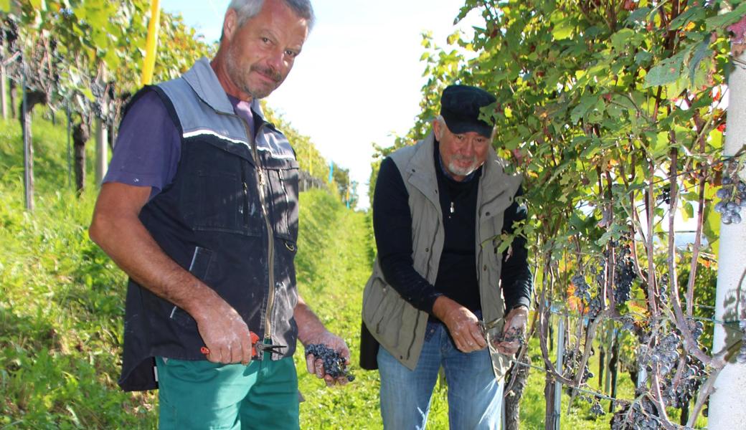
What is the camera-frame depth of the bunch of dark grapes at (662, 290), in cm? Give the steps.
Edges: (663, 274), (662, 303)
Physical span across the view: about 9.3 cm
Span in the image = sqrt((663 - 662)^2 + (303 - 274)^2) = 29 px
Focal length: about 620 px
Depth = focal length * physical span / span in the image = 620 * 9.3 / 29 = 198.8 cm
